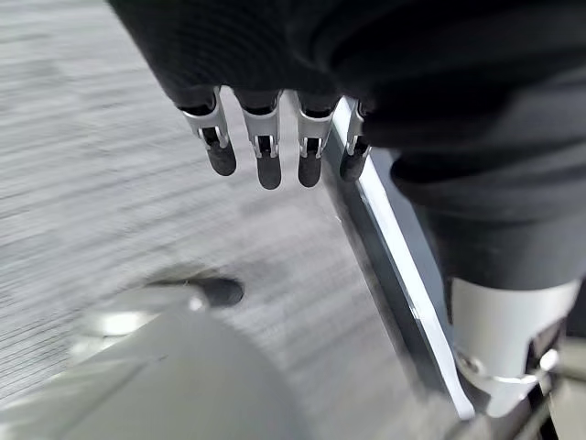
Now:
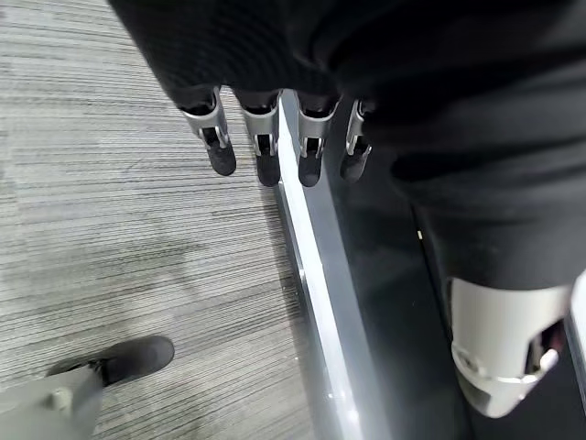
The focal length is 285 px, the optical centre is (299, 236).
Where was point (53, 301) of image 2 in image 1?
[140, 172]
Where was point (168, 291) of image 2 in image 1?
hidden
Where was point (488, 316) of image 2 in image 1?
on the gripper
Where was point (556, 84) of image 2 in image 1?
on the gripper
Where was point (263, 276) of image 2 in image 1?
hidden
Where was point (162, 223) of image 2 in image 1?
hidden
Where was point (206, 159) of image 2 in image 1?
hidden
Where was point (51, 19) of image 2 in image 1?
out of view
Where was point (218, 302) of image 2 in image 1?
hidden
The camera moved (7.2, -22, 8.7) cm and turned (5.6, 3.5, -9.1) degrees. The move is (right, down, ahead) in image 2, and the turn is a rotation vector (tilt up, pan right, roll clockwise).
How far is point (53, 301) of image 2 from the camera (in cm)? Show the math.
Same point in image 1: (140, 172)
Lens distortion: small
With the camera's turn undone = (140, 172) rotated by (-5.6, -3.5, 9.1) degrees = (130, 173)
Disparity in y = 173 − 301 = -128 px
Pixels from centre = 173 − 236 = -63 px
Depth = (focal length × move down − pixels from centre × move ahead) ÷ disparity = (285 × (-22) − (-63) × 8.7) ÷ (-128) = (-6270 − (-548.1)) ÷ (-128) = -5721.9 ÷ (-128) = 44.7 cm
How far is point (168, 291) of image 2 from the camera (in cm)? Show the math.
Same point in image 1: hidden, so can't triangulate
Depth ≈ 52.0 cm
